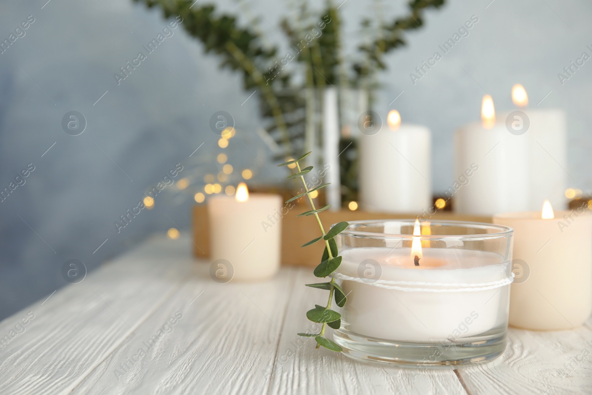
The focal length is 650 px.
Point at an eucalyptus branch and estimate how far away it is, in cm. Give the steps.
Position in the image: (324, 264)
Edges: (308, 152), (333, 349)
Size in pixels = √((333 − 308)² + (349 − 152)²) = 199 px
Real size ≈ 10.5 cm
Distance from the camera = focal length × real size / size in pixels = 650 × 10.5 / 199 = 34.3 cm
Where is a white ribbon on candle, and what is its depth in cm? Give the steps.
Position in the image: (421, 283)
Edges: (329, 276), (510, 283)
Size in pixels = √((510 − 329)² + (283 − 276)²) = 181 px
Real size ≈ 9.3 cm
Distance from the camera = focal length × real size / size in pixels = 650 × 9.3 / 181 = 33.4 cm
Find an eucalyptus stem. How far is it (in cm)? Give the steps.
Position in the image: (326, 243)
Edges: (298, 163), (319, 346)
Size in pixels = √((319 − 298)² + (346 − 163)²) = 184 px
Real size ≈ 9.9 cm
Distance from the camera = focal length × real size / size in pixels = 650 × 9.9 / 184 = 35.0 cm
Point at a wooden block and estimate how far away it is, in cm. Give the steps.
Position in the image: (309, 231)
Edges: (195, 238), (489, 217)
Size in pixels = √((489 − 195)² + (238 − 217)²) = 295 px
Real size ≈ 27.7 cm
Distance from the camera = focal length × real size / size in pixels = 650 × 27.7 / 295 = 61.0 cm
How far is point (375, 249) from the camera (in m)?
0.34
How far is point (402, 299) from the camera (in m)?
0.33
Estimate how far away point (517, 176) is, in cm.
52.6
